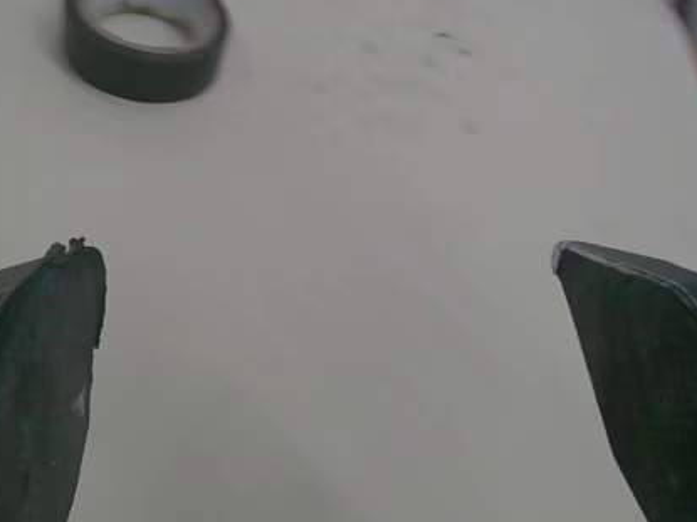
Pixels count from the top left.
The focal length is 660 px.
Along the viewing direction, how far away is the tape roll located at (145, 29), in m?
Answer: I'd estimate 0.213 m.
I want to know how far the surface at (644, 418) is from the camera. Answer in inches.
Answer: The depth is 3.2 in.
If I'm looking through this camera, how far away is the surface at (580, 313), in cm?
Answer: Roughly 9.8 cm.
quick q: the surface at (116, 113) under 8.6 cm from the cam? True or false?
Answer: false
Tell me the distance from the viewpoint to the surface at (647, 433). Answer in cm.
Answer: Maybe 8.1 cm.
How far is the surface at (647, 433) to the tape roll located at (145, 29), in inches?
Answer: About 7.7 in.
